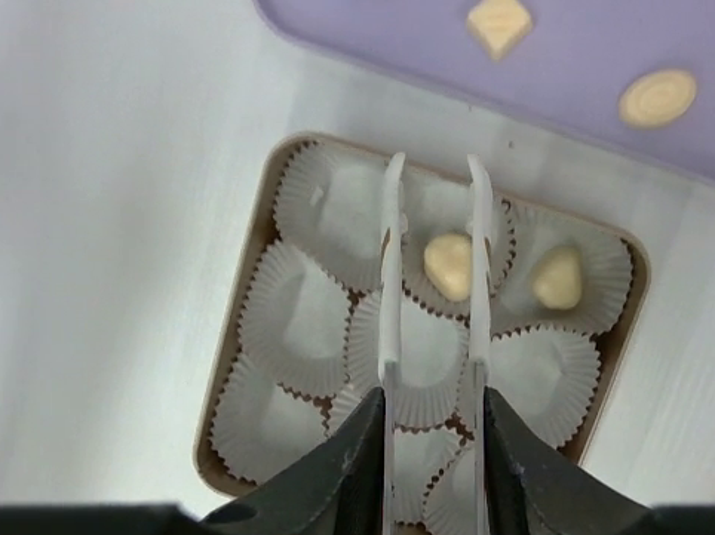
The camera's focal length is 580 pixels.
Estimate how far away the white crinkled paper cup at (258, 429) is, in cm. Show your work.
Real size ~ 5.1 cm
Edges: (229, 471), (286, 391)
Size in the image = sqrt((286 - 229)**2 + (471 - 391)**2) = 98 px
Depth = focal length * real size / size in the image = 580 * 5.1 / 98 = 30.2 cm
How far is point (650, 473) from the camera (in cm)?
33.2
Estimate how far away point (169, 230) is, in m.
0.33
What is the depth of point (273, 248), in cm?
30.1
